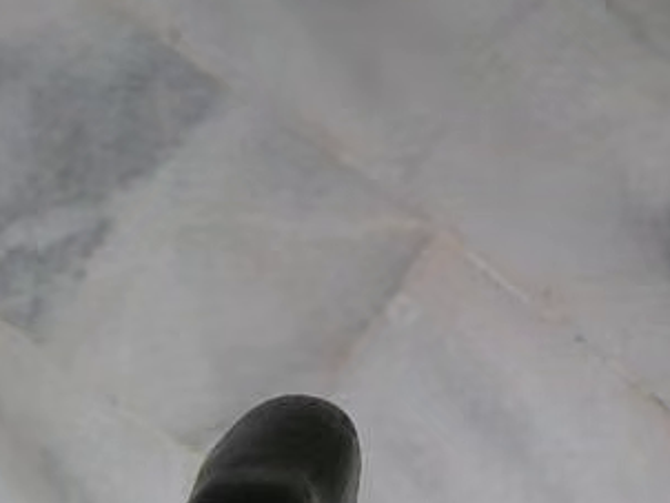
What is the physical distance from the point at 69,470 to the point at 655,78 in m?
0.54

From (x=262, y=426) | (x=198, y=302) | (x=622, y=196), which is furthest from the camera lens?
(x=198, y=302)

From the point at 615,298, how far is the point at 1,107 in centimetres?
48.1

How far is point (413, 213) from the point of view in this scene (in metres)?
0.65

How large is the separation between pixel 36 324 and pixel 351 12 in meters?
0.34

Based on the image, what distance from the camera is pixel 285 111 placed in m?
0.67

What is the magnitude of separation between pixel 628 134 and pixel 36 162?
442mm

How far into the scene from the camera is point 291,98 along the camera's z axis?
67.2 centimetres

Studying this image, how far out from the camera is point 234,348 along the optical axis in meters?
0.70

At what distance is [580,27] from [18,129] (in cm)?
42.4

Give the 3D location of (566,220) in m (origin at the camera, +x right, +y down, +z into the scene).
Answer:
(0.160, -0.022, 0.617)

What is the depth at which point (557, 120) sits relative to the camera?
2.021ft

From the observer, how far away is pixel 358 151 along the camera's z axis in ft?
2.16

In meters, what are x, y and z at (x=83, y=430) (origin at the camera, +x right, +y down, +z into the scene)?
(-0.198, 0.145, 0.745)

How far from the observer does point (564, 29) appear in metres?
0.61

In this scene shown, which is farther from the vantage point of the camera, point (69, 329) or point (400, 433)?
point (69, 329)

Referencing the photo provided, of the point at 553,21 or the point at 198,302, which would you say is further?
the point at 198,302

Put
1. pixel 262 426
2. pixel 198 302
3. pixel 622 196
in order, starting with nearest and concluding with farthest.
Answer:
pixel 262 426 → pixel 622 196 → pixel 198 302

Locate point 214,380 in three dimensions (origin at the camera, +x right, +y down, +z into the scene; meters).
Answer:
(-0.091, 0.099, 0.707)

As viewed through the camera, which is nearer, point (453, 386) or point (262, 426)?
point (262, 426)

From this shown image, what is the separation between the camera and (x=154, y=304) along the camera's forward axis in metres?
0.72

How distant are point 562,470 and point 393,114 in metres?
0.28

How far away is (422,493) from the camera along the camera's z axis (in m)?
0.66
